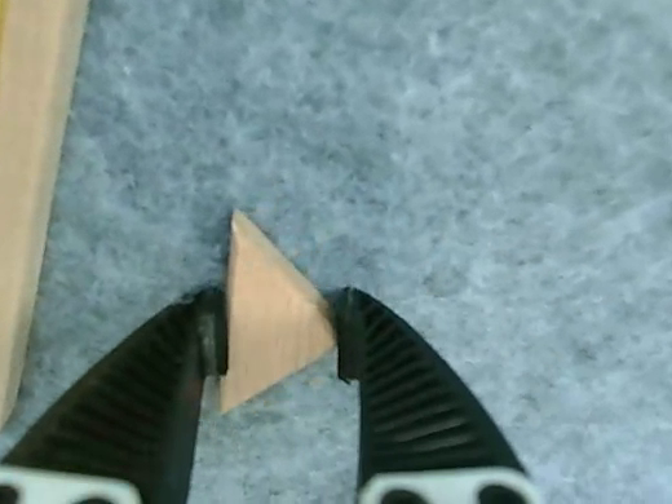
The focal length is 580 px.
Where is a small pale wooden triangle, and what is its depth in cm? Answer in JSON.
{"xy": [281, 330], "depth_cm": 11.2}
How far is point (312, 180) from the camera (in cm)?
10.7
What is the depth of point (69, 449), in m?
0.080
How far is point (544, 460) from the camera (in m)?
0.138
